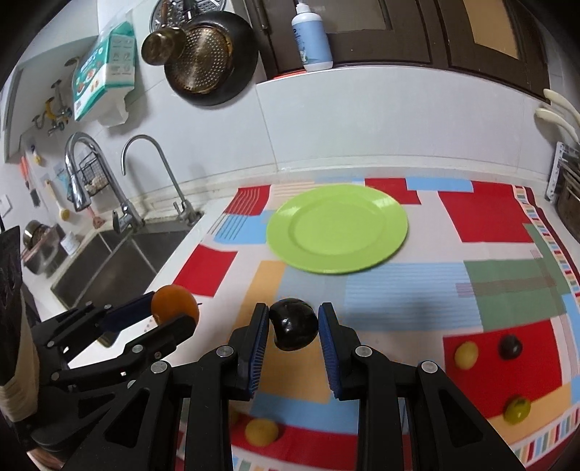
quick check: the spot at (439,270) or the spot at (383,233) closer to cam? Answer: the spot at (439,270)
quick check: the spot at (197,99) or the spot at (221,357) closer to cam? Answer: the spot at (221,357)
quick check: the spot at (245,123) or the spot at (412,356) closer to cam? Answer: the spot at (412,356)
